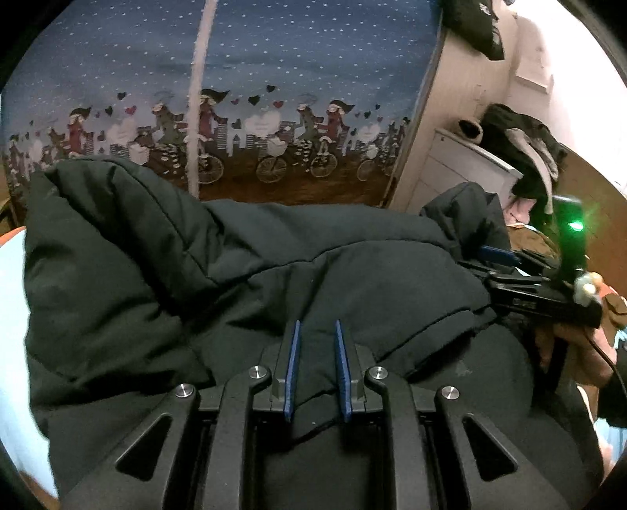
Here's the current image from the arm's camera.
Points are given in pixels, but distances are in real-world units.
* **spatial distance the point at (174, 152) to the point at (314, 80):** 40.8 centimeters.
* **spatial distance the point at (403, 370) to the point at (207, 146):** 62.3 centimeters.
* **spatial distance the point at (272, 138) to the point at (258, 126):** 5.5 centimeters.
